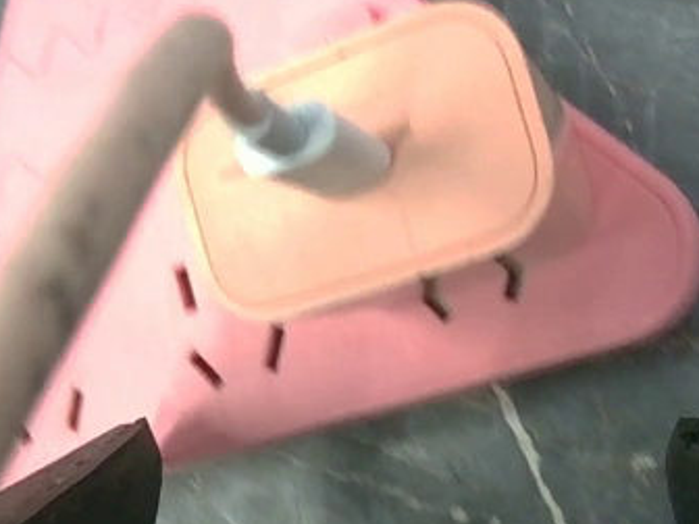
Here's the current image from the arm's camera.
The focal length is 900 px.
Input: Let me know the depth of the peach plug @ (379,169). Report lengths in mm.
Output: Approximately 108 mm.
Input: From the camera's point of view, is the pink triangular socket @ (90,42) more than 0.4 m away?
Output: No
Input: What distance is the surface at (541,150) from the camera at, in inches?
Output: Estimated at 4.0 in.
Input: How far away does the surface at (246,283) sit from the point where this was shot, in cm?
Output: Looks like 11.8 cm.
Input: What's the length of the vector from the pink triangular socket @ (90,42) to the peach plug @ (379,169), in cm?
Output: About 8.4 cm apart.
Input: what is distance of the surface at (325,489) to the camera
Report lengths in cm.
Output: Somewhere near 17.5 cm.
